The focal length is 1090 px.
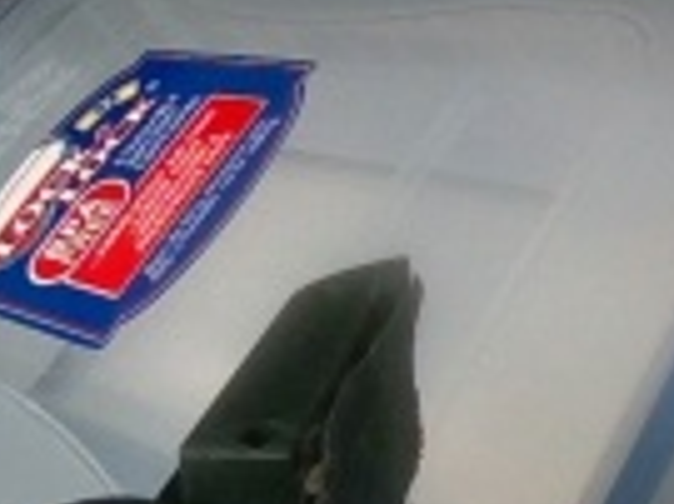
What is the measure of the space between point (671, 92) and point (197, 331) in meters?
0.072

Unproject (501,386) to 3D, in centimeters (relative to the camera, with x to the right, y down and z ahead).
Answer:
(1.9, 1.6, 12.5)

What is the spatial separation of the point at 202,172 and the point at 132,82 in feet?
0.112

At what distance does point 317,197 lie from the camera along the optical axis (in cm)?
16.1

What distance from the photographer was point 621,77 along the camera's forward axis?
14.5cm

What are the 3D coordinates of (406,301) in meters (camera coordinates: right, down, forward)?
(0.006, 0.004, 0.091)

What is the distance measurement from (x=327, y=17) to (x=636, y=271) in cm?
8.4

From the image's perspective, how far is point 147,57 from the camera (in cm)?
20.6

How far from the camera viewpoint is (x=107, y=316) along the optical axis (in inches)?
6.58

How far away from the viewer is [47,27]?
23.2 cm

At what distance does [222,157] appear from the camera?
0.177 m

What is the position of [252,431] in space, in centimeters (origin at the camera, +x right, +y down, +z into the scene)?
(-0.5, 1.2, 7.3)

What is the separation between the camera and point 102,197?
7.29 inches

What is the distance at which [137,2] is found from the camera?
8.73 inches

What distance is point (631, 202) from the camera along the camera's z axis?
0.431 feet
